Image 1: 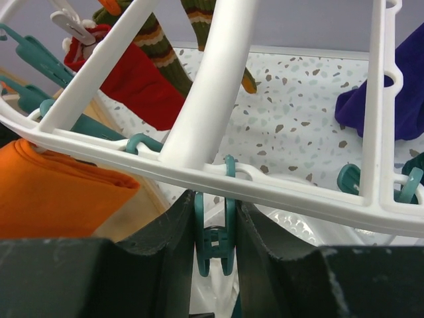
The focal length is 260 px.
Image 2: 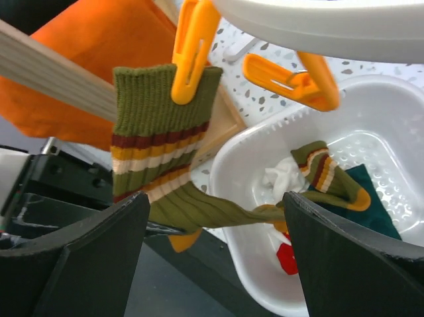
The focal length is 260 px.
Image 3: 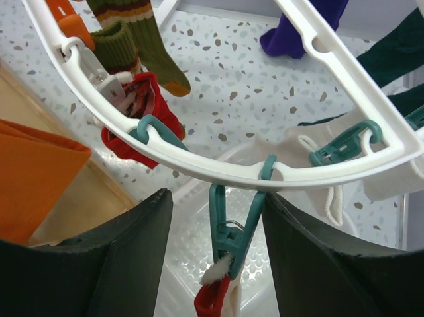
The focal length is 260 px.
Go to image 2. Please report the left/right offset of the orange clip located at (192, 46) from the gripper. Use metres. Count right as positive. -0.014
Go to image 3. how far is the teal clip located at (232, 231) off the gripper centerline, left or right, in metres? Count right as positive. 0.009
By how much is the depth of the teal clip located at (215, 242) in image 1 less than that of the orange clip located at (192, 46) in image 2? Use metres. 0.035
